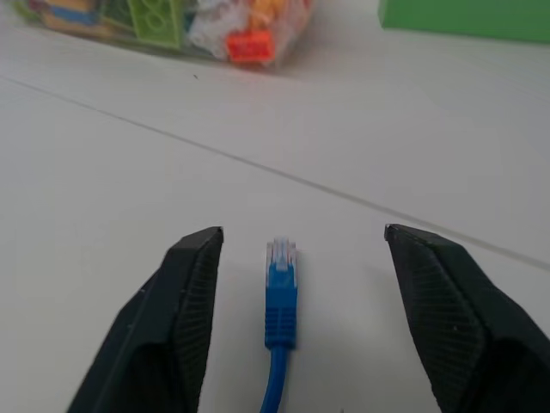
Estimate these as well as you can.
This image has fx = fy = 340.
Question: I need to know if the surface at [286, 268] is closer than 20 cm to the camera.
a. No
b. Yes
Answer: b

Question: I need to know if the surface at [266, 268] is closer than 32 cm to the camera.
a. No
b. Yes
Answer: b

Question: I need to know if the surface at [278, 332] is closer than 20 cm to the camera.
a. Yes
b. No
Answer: a

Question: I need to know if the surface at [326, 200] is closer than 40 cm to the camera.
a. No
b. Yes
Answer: b

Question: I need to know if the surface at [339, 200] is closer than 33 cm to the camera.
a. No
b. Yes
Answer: b

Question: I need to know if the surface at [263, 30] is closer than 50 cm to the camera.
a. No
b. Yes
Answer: b

